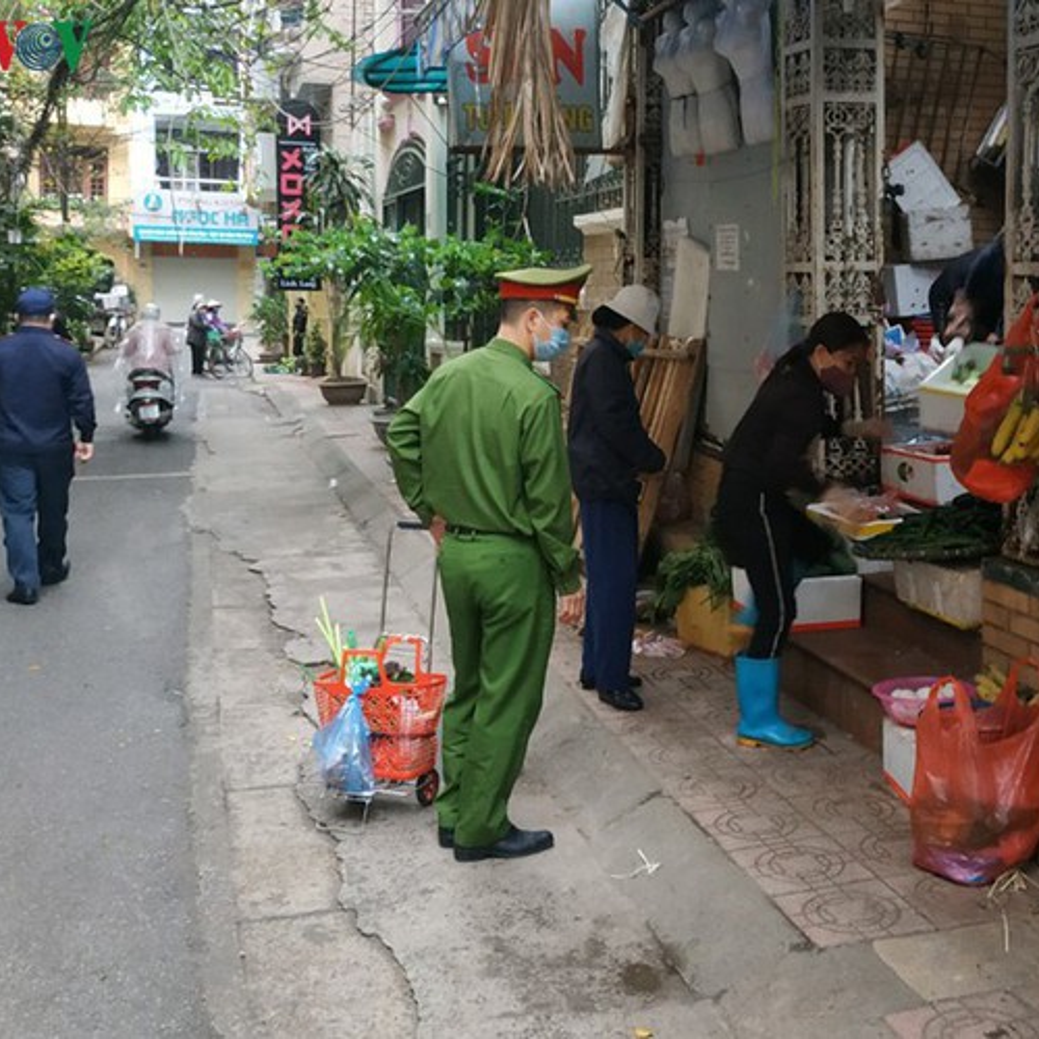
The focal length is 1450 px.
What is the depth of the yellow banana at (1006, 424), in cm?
474.2
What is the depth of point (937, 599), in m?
5.949
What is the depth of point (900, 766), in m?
5.227
